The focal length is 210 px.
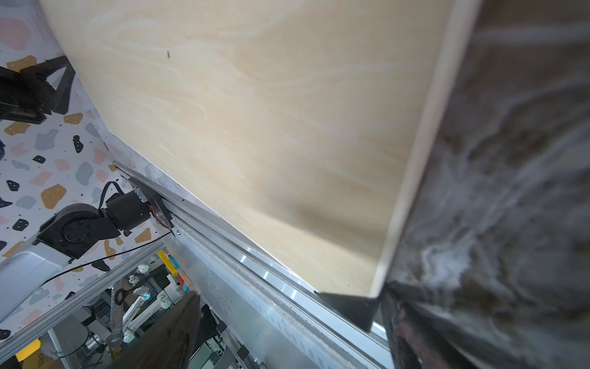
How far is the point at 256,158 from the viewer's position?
96mm

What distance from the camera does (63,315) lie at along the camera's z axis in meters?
0.58

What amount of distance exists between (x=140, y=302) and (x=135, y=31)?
4.523 feet

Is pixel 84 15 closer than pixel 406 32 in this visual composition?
No

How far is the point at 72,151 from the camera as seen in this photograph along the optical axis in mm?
559

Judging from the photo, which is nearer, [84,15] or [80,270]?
[84,15]

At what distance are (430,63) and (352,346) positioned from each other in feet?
0.53

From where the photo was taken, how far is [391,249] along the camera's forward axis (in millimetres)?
77

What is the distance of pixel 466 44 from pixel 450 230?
4.6 centimetres

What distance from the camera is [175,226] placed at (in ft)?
1.22

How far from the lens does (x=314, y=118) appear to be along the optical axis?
64 mm

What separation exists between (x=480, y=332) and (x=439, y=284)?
0.78 inches

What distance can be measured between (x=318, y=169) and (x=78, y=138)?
77.1cm

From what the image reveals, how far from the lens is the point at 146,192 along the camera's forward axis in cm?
37.6

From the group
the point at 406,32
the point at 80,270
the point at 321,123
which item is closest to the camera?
the point at 406,32

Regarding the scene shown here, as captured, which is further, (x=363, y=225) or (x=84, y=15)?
(x=84, y=15)

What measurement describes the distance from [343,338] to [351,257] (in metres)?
0.09

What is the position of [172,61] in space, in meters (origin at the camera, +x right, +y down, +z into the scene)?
(-0.058, -0.056, 0.101)

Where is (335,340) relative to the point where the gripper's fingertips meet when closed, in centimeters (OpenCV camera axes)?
(3.3, 6.0, 6.1)

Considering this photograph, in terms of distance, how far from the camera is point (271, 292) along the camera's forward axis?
0.20 m

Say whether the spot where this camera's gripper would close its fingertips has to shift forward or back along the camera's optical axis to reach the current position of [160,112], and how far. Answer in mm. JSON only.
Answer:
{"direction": "forward", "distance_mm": 50}

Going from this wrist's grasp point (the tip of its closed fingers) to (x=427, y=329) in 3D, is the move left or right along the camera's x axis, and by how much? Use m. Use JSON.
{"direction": "right", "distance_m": 0.046}

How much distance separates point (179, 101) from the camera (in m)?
0.12

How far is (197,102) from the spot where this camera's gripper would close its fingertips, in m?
0.10

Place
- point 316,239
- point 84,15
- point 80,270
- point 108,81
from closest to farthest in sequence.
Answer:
point 316,239 < point 84,15 < point 108,81 < point 80,270

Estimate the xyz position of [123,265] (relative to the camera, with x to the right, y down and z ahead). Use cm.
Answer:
(-53.6, 24.7, 66.4)

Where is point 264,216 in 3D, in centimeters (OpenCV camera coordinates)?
(-1.6, 1.9, 12.4)
